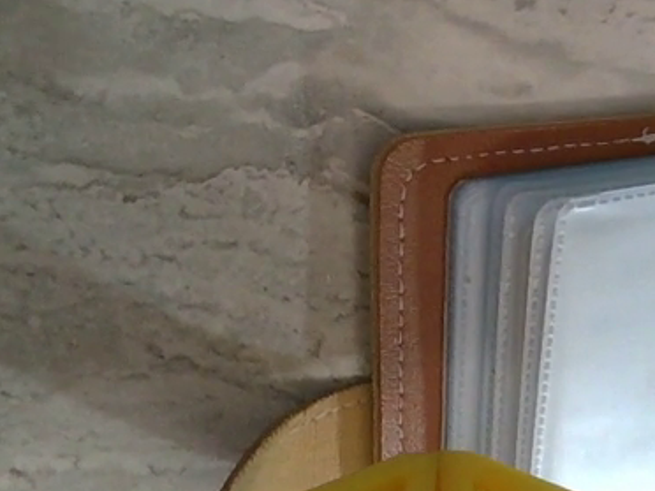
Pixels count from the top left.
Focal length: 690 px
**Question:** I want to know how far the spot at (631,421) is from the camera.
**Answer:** 11.2 centimeters

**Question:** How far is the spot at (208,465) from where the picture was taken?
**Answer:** 11.2 centimeters

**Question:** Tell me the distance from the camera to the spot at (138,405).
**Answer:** 10.5 centimeters

